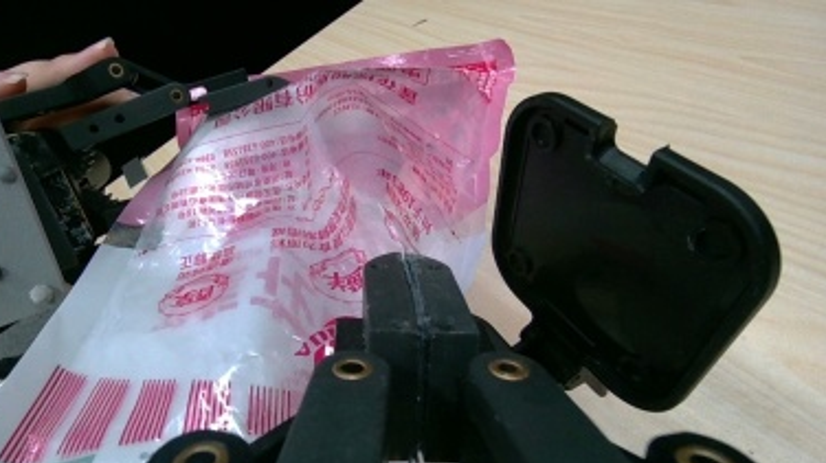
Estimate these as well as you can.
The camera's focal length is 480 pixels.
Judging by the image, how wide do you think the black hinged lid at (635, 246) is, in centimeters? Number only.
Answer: 7.3
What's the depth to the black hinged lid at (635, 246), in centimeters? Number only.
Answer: 11.1
